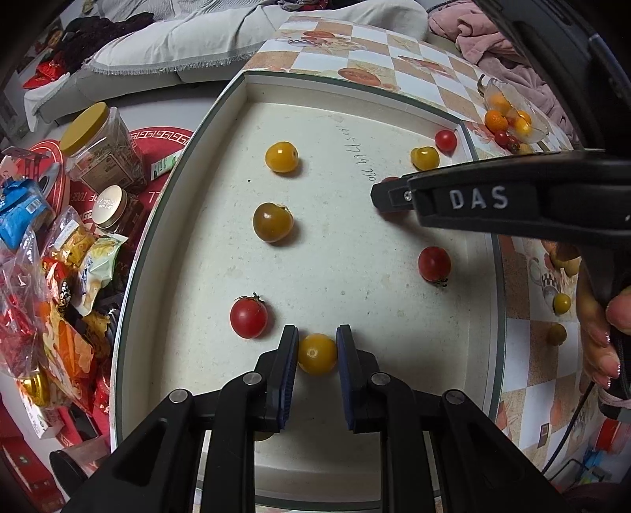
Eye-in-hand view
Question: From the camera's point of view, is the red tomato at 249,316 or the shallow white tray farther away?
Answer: the shallow white tray

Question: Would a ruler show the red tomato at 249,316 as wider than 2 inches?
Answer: no

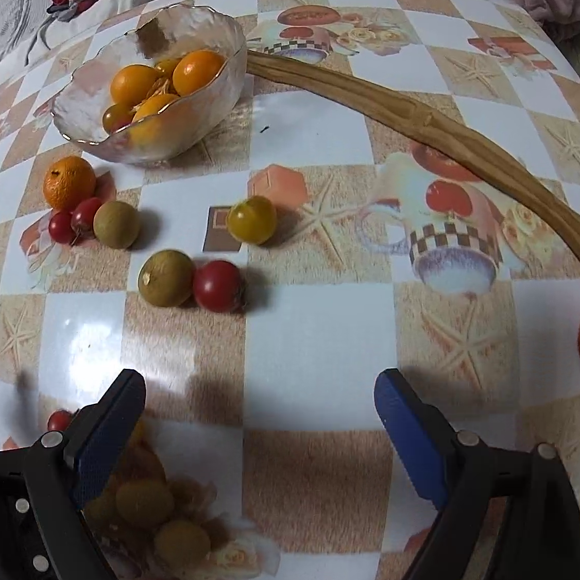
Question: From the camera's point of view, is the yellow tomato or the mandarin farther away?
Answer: the mandarin

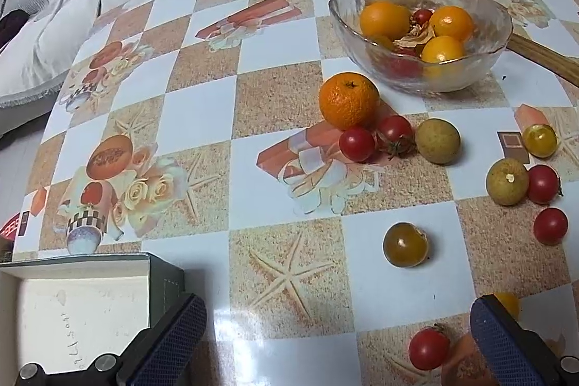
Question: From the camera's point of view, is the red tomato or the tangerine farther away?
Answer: the tangerine

